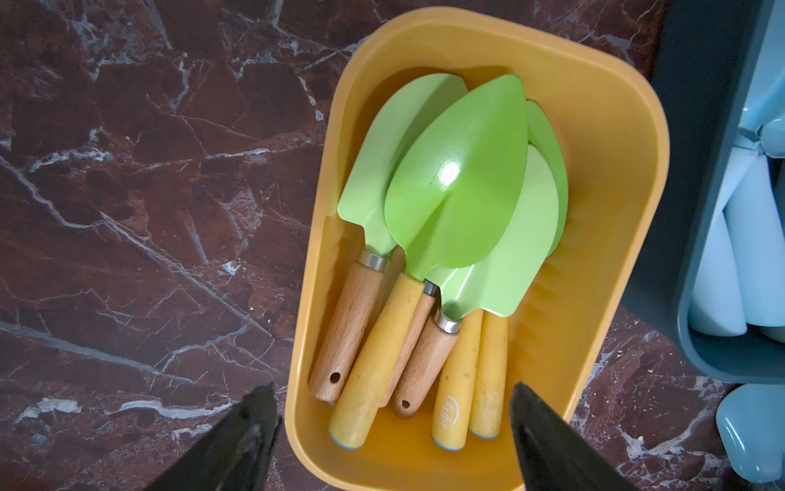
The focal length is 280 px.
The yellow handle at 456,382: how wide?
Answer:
0.9 inches
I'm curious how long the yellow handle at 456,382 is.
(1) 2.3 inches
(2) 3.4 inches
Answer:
2
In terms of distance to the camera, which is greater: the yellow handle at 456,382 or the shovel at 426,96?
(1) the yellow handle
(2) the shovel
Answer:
1
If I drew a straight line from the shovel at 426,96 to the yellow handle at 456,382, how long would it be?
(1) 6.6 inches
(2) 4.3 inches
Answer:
1
